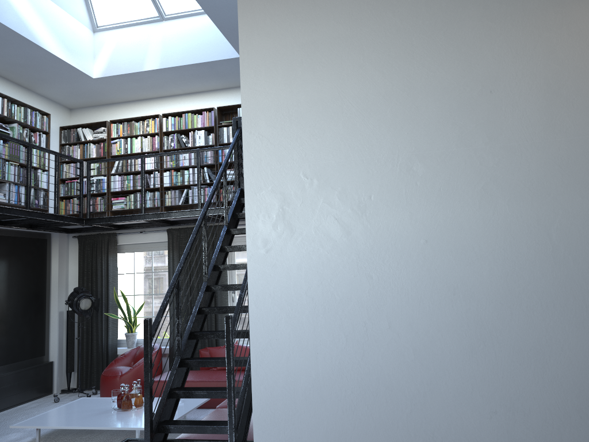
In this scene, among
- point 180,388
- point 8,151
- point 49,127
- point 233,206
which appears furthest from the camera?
point 49,127

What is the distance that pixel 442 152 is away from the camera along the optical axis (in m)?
2.62

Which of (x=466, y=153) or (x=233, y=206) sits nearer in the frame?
(x=466, y=153)

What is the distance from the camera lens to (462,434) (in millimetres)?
2429

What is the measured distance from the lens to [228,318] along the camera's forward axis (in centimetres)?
321

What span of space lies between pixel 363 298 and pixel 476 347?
1.92ft

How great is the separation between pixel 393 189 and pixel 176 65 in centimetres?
524

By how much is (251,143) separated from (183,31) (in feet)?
16.1

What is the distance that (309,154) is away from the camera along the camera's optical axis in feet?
9.10

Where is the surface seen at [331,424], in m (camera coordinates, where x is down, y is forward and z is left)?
(1.13, 2.57, -0.18)

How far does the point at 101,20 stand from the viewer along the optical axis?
288 inches

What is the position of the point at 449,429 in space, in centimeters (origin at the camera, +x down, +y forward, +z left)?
(110, 244, -74)

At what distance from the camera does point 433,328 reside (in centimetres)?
252

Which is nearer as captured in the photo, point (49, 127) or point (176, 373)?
point (176, 373)

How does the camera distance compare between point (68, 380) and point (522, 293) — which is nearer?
point (522, 293)

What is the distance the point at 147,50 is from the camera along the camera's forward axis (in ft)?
23.6

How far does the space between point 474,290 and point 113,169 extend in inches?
263

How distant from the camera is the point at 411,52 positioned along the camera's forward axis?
272cm

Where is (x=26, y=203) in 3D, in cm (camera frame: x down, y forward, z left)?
(3, 614, 323)

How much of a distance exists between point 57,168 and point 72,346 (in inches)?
113

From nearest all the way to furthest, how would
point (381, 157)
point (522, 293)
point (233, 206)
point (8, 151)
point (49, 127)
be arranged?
point (522, 293) → point (381, 157) → point (233, 206) → point (8, 151) → point (49, 127)

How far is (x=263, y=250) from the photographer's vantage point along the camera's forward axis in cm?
276

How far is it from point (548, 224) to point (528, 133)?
46cm
